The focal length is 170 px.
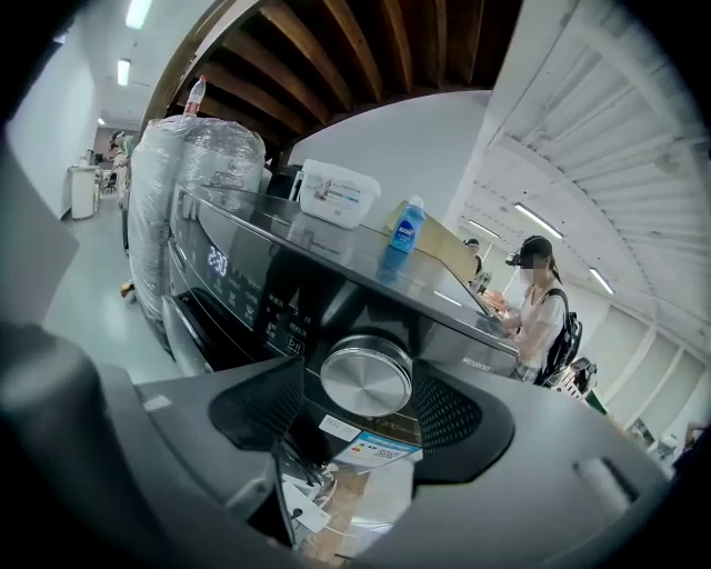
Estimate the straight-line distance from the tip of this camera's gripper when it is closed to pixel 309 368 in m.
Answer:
0.05

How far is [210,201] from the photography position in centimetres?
14.9

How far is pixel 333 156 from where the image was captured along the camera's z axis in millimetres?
1413

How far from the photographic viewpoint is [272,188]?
3.628ft

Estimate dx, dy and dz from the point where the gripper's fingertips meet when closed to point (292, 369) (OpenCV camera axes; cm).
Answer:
(-2.5, -0.8, -3.1)

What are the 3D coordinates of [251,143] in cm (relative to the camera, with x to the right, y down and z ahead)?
(-46.4, -60.7, 55.1)

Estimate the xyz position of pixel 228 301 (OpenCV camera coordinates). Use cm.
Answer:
(-13.1, 2.2, 14.7)

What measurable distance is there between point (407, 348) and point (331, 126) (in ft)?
6.58

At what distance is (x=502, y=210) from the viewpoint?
3.20m

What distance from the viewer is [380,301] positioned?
0.10m

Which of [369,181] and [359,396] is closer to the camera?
[359,396]

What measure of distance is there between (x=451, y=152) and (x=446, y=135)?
6.83 inches

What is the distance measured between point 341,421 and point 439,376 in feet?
0.43

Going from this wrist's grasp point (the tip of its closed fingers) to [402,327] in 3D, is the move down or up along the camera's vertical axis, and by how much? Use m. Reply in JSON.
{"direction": "up", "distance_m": 0.023}

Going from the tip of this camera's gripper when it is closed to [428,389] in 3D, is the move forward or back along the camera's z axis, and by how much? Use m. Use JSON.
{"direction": "back", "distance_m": 0.038}

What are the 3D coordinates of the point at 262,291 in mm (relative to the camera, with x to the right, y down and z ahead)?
(-78, 10, 129)

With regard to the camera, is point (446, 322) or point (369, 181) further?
point (369, 181)

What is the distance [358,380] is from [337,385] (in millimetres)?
17

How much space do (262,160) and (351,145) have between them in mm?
1058

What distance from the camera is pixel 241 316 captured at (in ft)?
0.47

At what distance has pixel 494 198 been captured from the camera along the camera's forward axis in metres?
2.99

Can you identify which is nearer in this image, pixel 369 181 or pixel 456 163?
pixel 369 181

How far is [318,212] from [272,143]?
1873 millimetres

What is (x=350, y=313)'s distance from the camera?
0.11 metres

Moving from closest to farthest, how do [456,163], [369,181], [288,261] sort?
[288,261] < [369,181] < [456,163]

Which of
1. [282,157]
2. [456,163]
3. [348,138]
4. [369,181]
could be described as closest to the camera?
[369,181]

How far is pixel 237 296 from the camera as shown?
14.1cm
